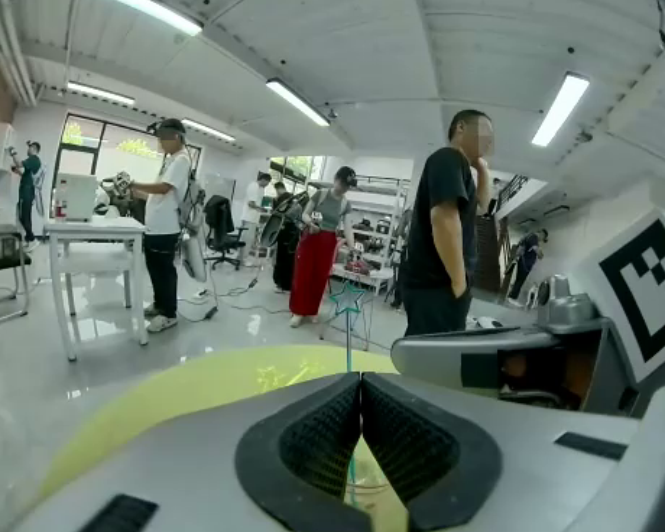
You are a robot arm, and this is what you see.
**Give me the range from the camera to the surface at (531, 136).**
Somewhere near 82.0 in.

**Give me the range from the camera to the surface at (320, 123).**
Somewhere near 118.6 in.

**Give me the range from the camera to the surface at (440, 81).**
Somewhere near 73.4 in.

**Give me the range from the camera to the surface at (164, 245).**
Somewhere near 55.9 in.

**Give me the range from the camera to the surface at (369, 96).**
Somewhere near 100.7 in.

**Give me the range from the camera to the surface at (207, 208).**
Somewhere near 126.4 in.

